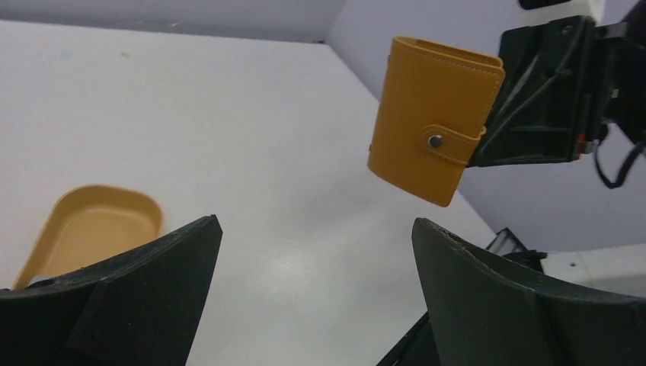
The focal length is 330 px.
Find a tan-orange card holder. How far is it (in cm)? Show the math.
Position in the image: (442, 81)
Edges: (416, 195), (451, 47)
Size in the image = √((451 − 416)² + (195 − 47)²) = 152 px
Physical size ≈ 10.3 cm
Depth = focal length × physical size / size in the image = 330 × 10.3 / 152 = 22.4 cm
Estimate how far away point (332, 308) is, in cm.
45.1
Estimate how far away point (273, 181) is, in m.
0.538
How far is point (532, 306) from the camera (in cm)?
6.2
